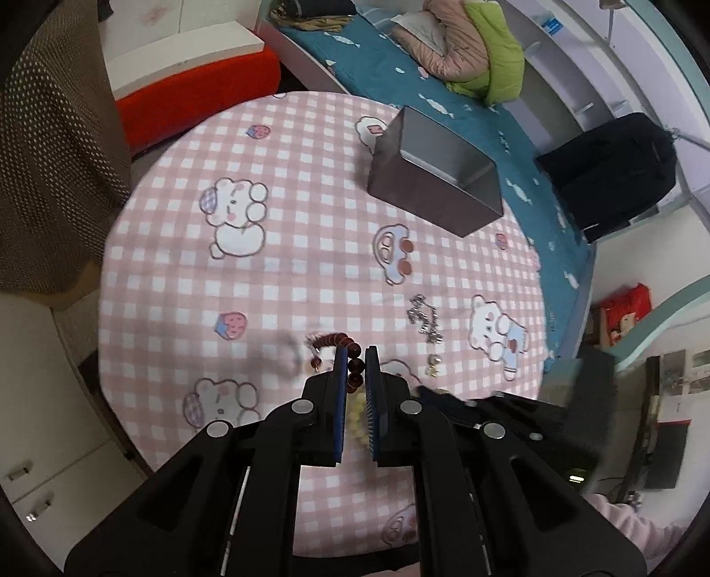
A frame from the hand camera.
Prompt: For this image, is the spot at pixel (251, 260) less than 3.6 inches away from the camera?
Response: no

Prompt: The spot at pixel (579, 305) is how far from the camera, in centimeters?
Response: about 91.8 centimeters

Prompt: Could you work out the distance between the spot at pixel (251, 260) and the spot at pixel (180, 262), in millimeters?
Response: about 62 millimeters

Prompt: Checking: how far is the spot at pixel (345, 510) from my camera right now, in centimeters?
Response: about 18.8 centimeters

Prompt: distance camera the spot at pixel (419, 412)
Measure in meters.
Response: about 0.072 meters

